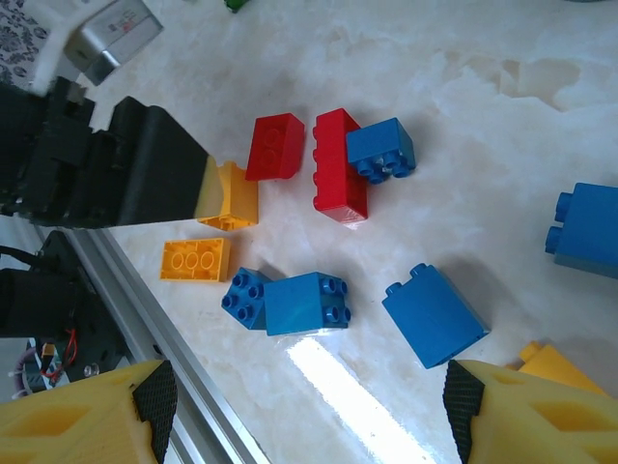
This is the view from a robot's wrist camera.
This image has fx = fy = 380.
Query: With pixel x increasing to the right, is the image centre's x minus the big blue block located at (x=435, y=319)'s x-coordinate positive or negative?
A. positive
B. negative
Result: B.
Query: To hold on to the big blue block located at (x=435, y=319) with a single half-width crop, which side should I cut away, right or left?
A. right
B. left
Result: B.
